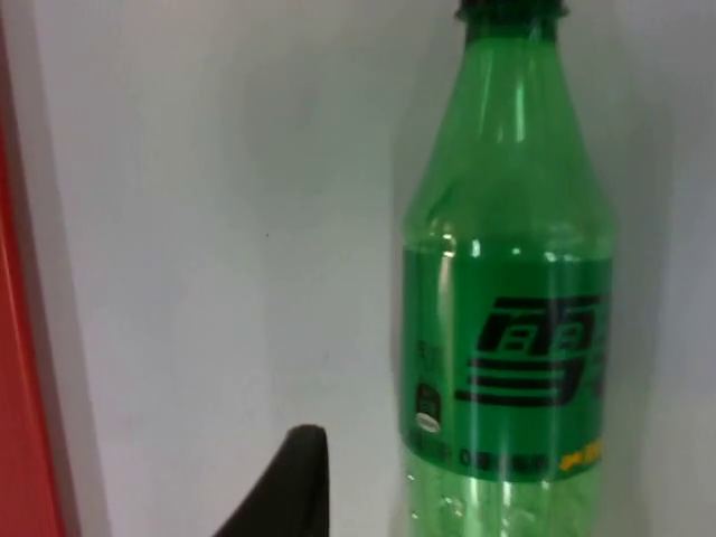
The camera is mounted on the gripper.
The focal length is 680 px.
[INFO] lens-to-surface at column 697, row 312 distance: 0.226 m.
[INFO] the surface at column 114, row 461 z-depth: 0.251 m.
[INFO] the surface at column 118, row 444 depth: 0.250 m.
